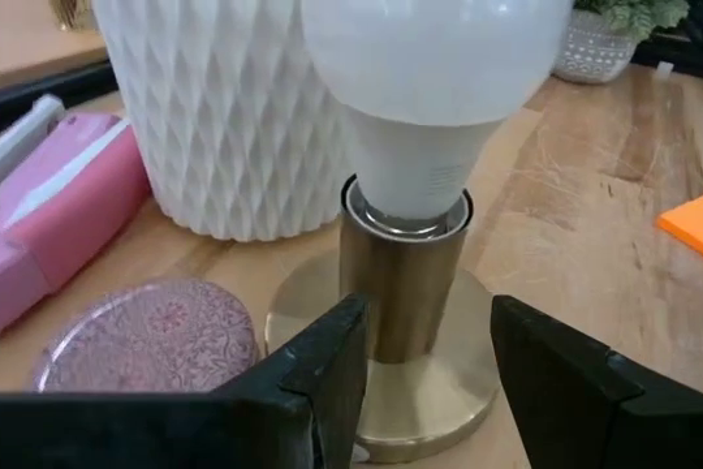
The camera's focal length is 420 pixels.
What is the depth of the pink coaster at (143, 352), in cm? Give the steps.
True size ≈ 5.7 cm
Opposite edges: (60, 334), (254, 334)
Apparent size = 254 - 60 = 194 px
Distance from the camera = focal length * true size / apparent size = 420 * 5.7 / 194 = 12.3 cm
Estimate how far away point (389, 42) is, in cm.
7.5
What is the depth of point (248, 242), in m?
0.22
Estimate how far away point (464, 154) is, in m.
0.10
